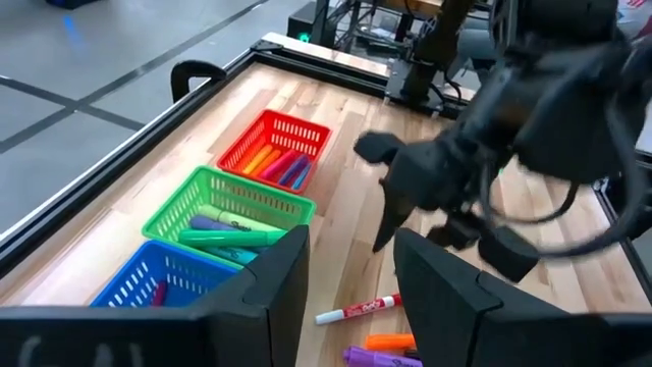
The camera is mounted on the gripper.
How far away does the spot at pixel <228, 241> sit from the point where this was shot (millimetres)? 359 mm
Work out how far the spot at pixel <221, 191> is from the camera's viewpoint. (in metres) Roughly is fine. 0.41 m
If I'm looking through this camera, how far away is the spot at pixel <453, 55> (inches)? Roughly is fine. 24 in
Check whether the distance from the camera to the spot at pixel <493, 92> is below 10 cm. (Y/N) N
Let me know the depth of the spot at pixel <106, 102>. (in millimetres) 1914 mm
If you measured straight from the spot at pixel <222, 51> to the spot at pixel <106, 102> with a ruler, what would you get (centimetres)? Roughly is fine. 100 cm
